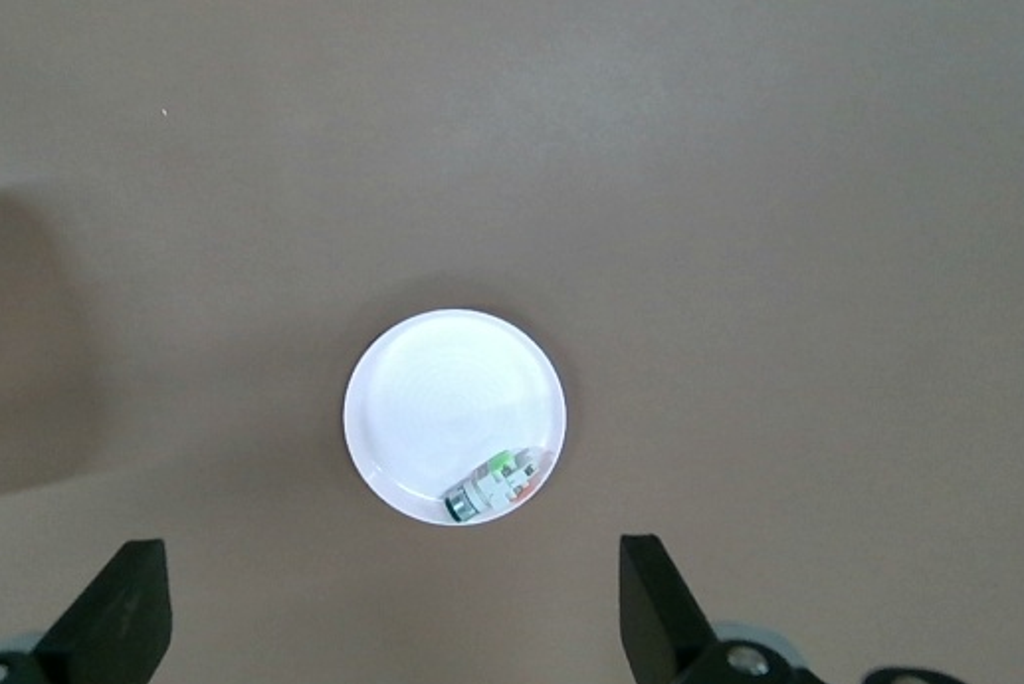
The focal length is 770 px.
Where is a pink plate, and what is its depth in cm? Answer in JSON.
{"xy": [440, 389], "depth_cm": 64.6}
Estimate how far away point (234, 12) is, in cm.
62.1
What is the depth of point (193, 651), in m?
0.681
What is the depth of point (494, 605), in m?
0.670
